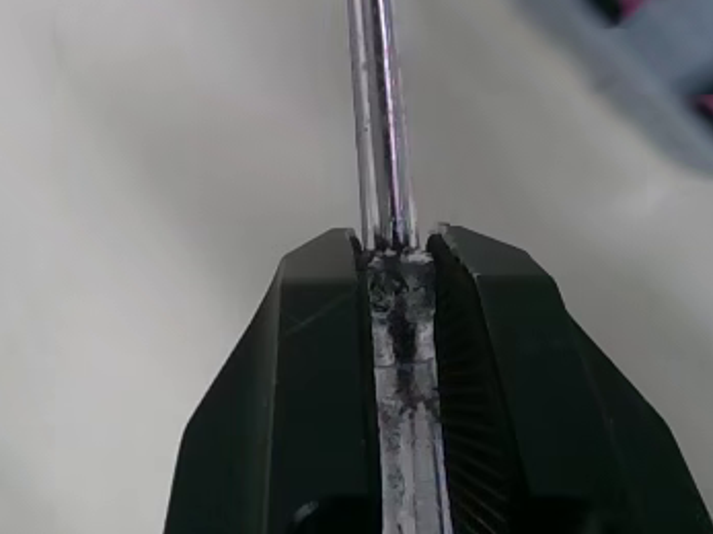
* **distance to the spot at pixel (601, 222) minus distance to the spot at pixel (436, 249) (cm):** 10.8
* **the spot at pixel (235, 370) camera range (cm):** 7.2
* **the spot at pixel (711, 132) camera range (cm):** 18.7
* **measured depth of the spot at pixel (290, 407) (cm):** 6.5
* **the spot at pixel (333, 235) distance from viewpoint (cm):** 9.3
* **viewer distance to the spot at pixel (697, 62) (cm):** 20.0
